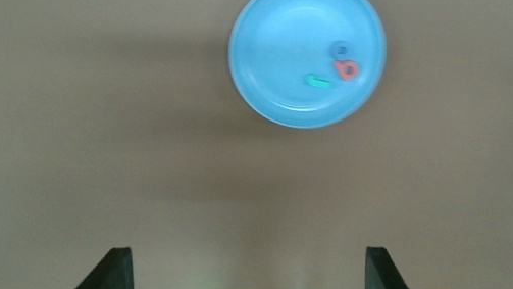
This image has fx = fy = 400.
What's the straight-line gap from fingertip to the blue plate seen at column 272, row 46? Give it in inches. ~14.9 inches
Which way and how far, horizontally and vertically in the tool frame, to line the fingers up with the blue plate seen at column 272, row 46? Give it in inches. right: 0.2 inches, then up: 4.3 inches
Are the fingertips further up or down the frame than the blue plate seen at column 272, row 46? down
